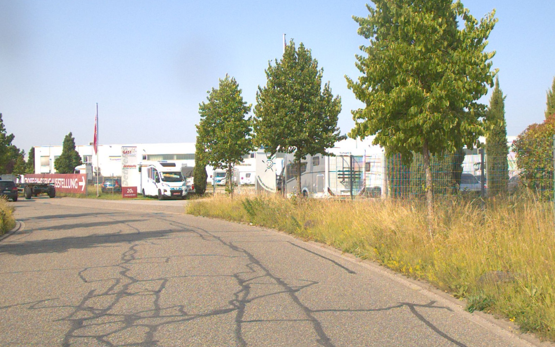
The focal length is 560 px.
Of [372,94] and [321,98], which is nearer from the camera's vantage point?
[372,94]

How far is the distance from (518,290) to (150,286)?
15.3 feet

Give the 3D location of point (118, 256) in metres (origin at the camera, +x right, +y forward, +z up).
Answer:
(-3.00, 10.68, -1.49)

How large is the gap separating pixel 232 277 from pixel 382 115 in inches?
164

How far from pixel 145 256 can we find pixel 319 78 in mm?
9207

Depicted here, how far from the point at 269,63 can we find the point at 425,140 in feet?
27.3

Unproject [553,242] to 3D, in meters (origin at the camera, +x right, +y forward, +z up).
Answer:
(3.06, 6.12, -0.73)

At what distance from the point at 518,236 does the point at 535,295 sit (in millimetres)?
1873

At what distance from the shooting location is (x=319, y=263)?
9.50 metres

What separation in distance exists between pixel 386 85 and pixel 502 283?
523 cm

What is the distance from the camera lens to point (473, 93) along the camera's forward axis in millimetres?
9830

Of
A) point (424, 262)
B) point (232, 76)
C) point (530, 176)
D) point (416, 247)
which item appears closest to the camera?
point (424, 262)

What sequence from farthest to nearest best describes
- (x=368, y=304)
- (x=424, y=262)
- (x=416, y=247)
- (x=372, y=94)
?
(x=372, y=94) > (x=416, y=247) > (x=424, y=262) > (x=368, y=304)

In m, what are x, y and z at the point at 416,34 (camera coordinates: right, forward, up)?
(2.46, 9.82, 2.34)

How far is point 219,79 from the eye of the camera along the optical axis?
2468 cm

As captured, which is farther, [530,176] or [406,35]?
[530,176]

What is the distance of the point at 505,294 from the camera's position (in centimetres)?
578

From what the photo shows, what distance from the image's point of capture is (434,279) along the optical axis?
7.72 metres

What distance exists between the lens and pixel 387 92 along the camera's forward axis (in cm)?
1006

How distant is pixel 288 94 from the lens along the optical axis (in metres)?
17.3

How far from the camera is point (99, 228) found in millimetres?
16925

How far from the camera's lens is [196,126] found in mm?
24660

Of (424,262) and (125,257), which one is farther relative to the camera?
(125,257)
